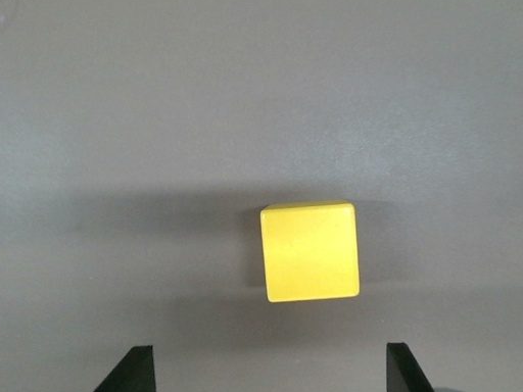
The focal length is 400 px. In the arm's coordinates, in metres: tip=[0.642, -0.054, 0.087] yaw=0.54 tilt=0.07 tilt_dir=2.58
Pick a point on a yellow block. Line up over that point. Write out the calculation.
Yellow block: pixel (308, 237)
Spot straight below the gripper: (283, 293)
Gap right in the picture ≈ 0.016 m
Gap up in the picture ≈ 0.043 m
Picture right, in the arm's axes = (cos(yaw), sin(yaw)) = (cos(0.54), sin(0.54)) = (0.858, 0.514)
Picture up, in the arm's axes = (-sin(yaw), cos(yaw)) = (-0.514, 0.858)
Move = gap right × picture right + gap up × picture up = 0.016 × (0.858, 0.514) + 0.043 × (-0.514, 0.858) = (-0.008, 0.045) m
Target = tip + move = (0.642, -0.054) + (-0.008, 0.045) = (0.634, -0.009) m
Distance to move = √((-0.008)² + 0.045²) = 0.046 m
Lined up before the move (within 0.02 m)? 0.046 ≥ 0.02, so no
